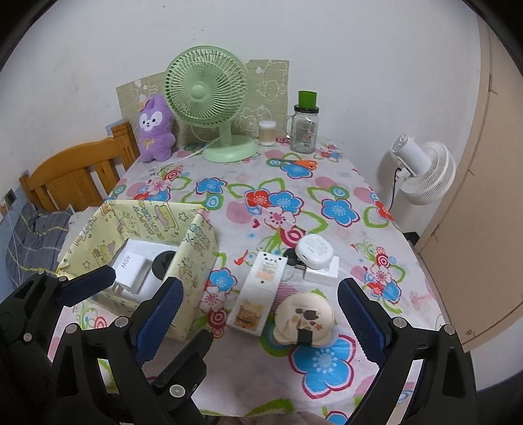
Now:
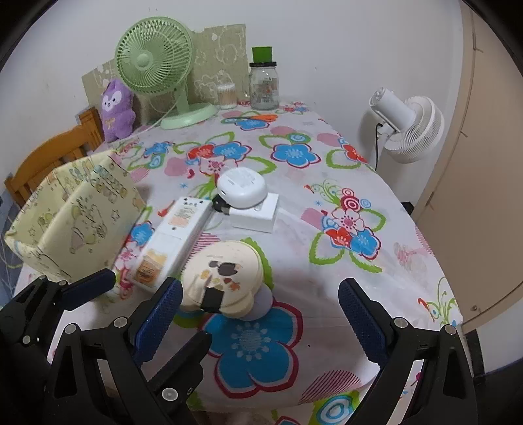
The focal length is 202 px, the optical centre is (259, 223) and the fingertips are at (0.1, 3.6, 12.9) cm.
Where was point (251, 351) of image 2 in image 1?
[326, 367]
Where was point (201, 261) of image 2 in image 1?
[289, 308]
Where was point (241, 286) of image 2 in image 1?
[323, 326]
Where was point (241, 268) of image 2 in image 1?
[321, 314]
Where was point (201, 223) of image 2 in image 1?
[281, 277]
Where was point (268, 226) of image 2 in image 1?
[331, 281]
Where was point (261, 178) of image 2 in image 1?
[331, 247]
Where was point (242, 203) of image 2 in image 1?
[318, 266]
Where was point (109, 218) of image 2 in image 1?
[200, 269]
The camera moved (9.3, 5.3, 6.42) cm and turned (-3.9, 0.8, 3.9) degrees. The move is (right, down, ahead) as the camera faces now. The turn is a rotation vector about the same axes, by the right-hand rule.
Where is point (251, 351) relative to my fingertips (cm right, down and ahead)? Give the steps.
Same point in image 1: (326, 367)
Lens distortion: too large to triangulate
Depth ≈ 13.3 cm
Right of the camera ≈ -0.6 cm
Down from the camera ≈ 9.9 cm
Offset = (right, down, depth) − fingertips = (-0.6, 9.9, 13.3) − (0.1, 3.6, 12.9) = (-0.7, 6.3, 0.4) cm
Between the fingers? no
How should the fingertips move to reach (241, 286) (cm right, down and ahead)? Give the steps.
Same point in image 1: (323, 326)
Lens distortion: too large to triangulate
Depth ≈ 15.0 cm
Right of the camera = (x − centre x) × depth ÷ focal length = (241 − 259) × 15.0 ÷ 202 = -1.3 cm
Down from the camera = (y − centre y) × depth ÷ focal length = (286 − 223) × 15.0 ÷ 202 = 4.7 cm
Offset = (right, down, depth) − fingertips = (-1.3, 4.7, 15.0) − (0.1, 3.6, 12.9) = (-1.4, 1.1, 2.1) cm
Between the fingers? no
